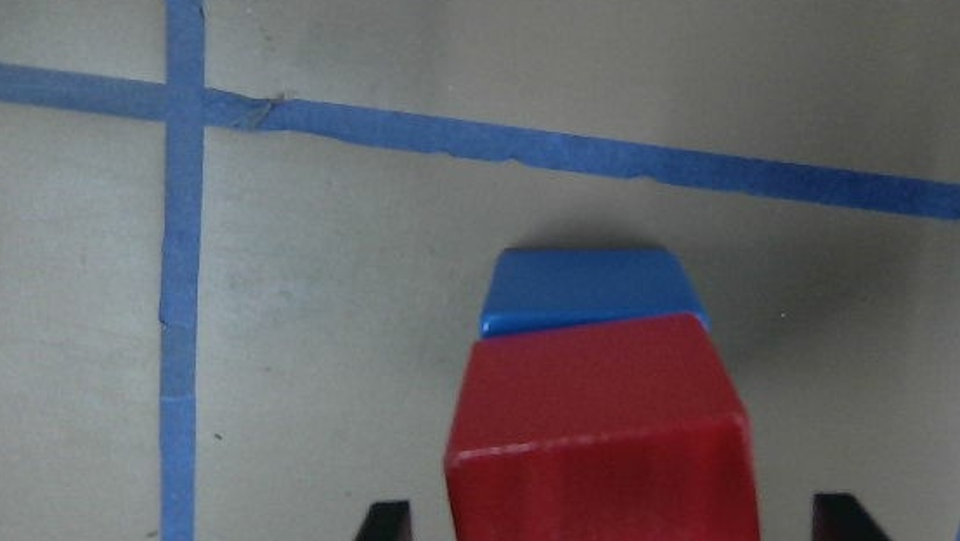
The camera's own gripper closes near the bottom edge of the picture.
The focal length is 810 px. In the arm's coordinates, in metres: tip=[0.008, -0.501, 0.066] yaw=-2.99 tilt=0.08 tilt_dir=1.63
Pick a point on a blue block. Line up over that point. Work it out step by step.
Blue block: at (591, 290)
Where the gripper would land: (608, 527)
Offset right in the image ≈ -0.001 m
Offset up in the image ≈ 0.040 m
Image right, in the arm's axes = (cos(yaw), sin(yaw)) = (cos(-2.99), sin(-2.99)) = (-0.989, -0.151)
Image up, in the arm's axes = (-sin(yaw), cos(yaw)) = (0.151, -0.989)
Move = offset right * image right + offset up * image up = -0.001 * (-0.989, -0.151) + 0.040 * (0.151, -0.989) = (0.007, -0.039) m
Target = tip + move = (0.008, -0.501) + (0.007, -0.039) = (0.015, -0.540) m
Length of the move = sqrt(0.007^2 + (-0.039)^2) = 0.040 m
Lined up before the move (within 0.02 m)? 0.040 >= 0.02, so no
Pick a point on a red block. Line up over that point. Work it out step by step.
Red block: at (598, 488)
Where the gripper would land: (608, 527)
Offset right in the image ≈ -0.004 m
Offset up in the image ≈ 0.023 m
Image right, in the arm's axes = (cos(yaw), sin(yaw)) = (cos(-2.99), sin(-2.99)) = (-0.989, -0.151)
Image up, in the arm's axes = (-sin(yaw), cos(yaw)) = (0.151, -0.989)
Move = offset right * image right + offset up * image up = -0.004 * (-0.989, -0.151) + 0.023 * (0.151, -0.989) = (0.007, -0.022) m
Target = tip + move = (0.008, -0.501) + (0.007, -0.022) = (0.015, -0.523) m
Length of the move = sqrt(0.007^2 + (-0.022)^2) = 0.023 m
Lined up before the move (within 0.02 m)? 0.023 >= 0.02, so no
